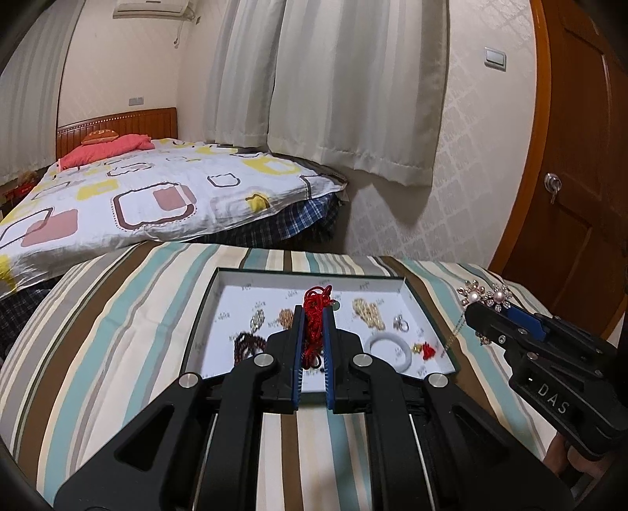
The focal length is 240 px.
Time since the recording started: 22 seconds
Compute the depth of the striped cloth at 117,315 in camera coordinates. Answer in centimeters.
26.9 cm
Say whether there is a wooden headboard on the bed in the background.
Yes, there is.
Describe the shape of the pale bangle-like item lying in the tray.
It is shaped like a round ring.
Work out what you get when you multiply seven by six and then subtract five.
Seven times six minus five is 37.
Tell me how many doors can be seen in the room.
One door
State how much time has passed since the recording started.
22 seconds
